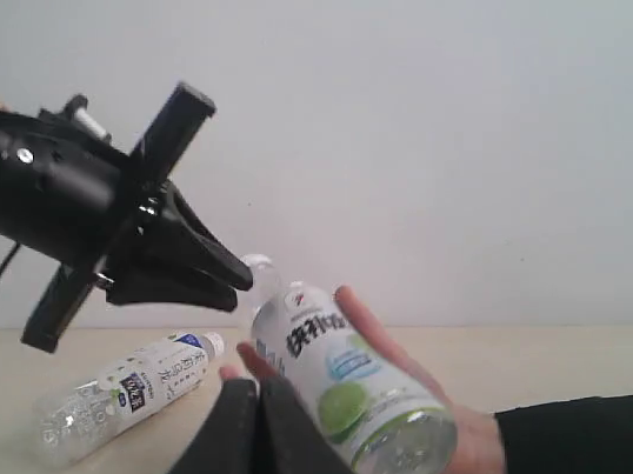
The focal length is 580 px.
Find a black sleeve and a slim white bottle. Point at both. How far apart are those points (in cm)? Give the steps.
Black sleeve: at (568, 449), depth ≈ 32.7 cm
Slim white bottle: at (77, 418), depth ≈ 50.1 cm
Difference across the image ≈ 32.9 cm
Depth difference = 50.1 - 32.7 = 17.4 cm
Straight-line distance = √(difference across the image² + depth difference²) = √(32.9² + 17.4²) = 37.2 cm
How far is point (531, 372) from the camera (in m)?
0.57
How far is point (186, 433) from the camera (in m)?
0.55
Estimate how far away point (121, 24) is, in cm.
66.1
